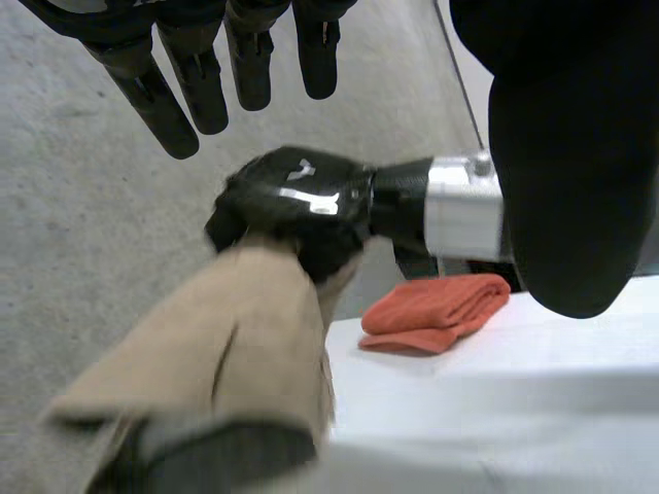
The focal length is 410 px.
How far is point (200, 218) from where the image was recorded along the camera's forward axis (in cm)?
78.3

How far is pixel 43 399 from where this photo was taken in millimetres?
533
